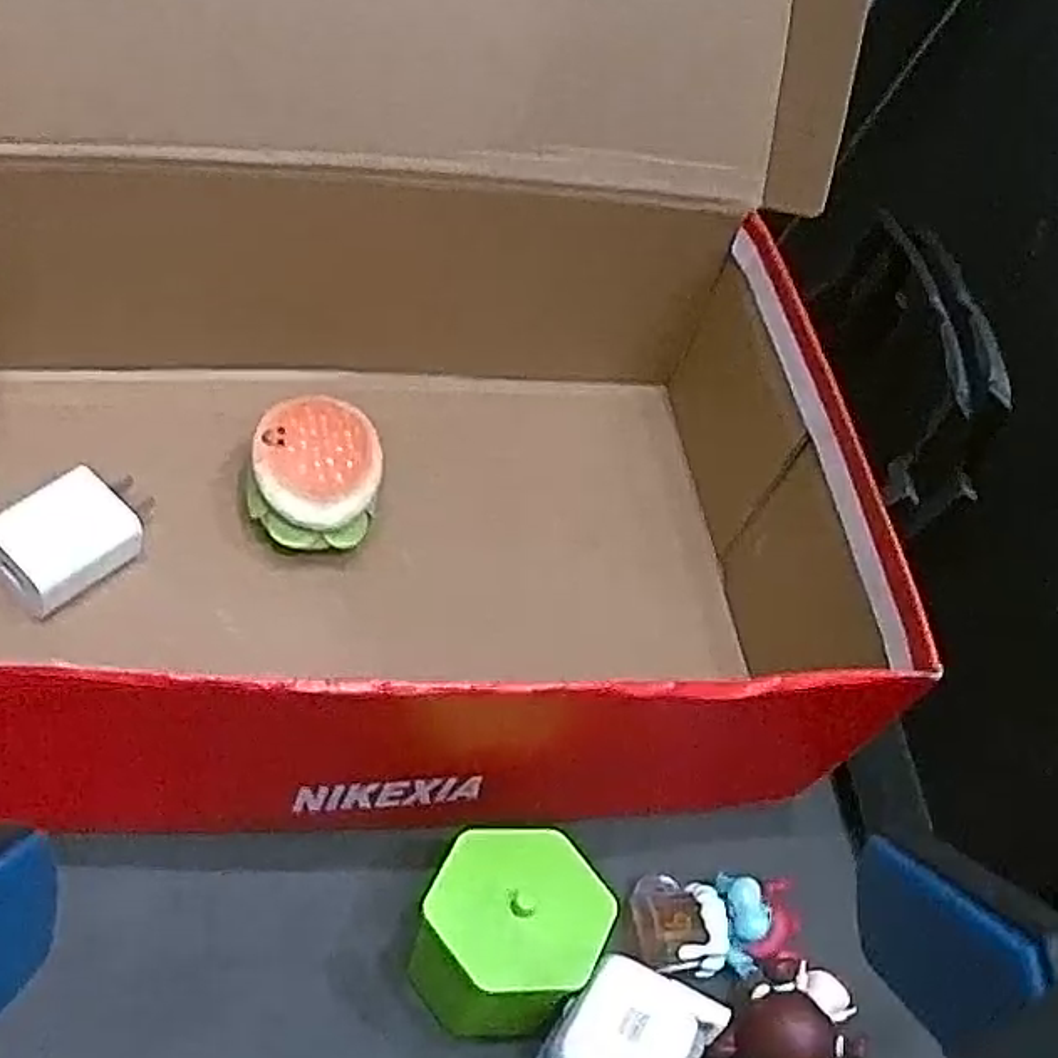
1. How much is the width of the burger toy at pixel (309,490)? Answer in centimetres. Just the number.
4.8
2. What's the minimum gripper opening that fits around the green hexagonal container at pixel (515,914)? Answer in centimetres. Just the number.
5.1
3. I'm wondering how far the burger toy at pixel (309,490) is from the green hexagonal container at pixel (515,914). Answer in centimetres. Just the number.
16.7
